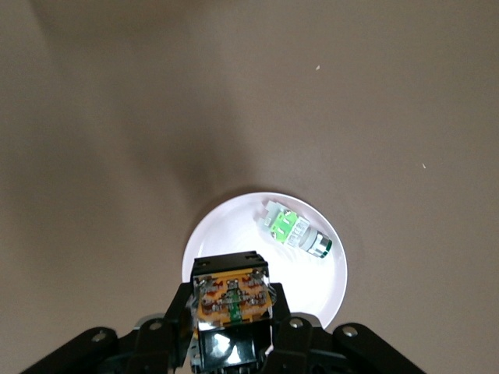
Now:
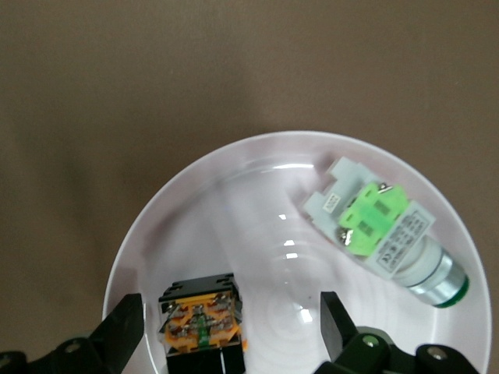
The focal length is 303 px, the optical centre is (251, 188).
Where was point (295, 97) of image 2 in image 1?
[251, 172]
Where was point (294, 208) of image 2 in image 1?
[255, 223]
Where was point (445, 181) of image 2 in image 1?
[326, 202]
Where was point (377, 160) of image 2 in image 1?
[287, 199]
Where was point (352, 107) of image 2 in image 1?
[278, 173]
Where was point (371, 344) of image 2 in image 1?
on the gripper
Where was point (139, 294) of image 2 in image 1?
on the gripper
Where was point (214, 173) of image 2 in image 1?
[218, 212]
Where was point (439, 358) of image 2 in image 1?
on the gripper
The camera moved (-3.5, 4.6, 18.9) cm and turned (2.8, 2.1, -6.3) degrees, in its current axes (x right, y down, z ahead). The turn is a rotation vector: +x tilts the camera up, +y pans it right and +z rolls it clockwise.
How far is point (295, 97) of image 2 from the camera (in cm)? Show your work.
Same point in image 1: (251, 172)
Lens distortion: small
Corrected for the turn = (251, 172) rotated by (-2.8, -2.1, 6.3) degrees = (241, 186)
Disparity in y = 186 - 97 = 89 px
Pixels from centre = 186 - 188 = -2 px
Depth = (focal length · move down - pixels from centre · move ahead) / disparity = (303 · 4.6 - (-2) · 18.9) / 89 = (1393.8 - (-37.8)) / 89 = 1431.6 / 89 = 16.1 cm
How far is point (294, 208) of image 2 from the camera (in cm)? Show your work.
Same point in image 1: (255, 223)
Lens distortion: small
Corrected for the turn = (255, 223) rotated by (-2.8, -2.1, 6.3) degrees = (239, 238)
Disparity in x = 239 - 294 = -55 px
Pixels from centre = 239 - 251 = -12 px
Depth = (focal length · move right - pixels from centre · move ahead) / disparity = (303 · (-3.5) - (-12) · 18.9) / (-55) = (-1060.5 - (-226.8)) / (-55) = -833.7 / (-55) = 15.2 cm
